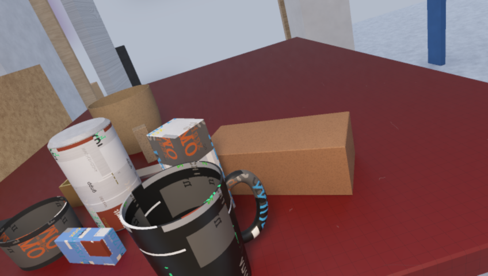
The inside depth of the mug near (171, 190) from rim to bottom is 9 cm.
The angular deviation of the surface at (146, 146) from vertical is 0°.
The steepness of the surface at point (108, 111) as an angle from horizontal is 90°.
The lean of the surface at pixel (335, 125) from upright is 90°.
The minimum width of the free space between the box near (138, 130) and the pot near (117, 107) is 4 cm.
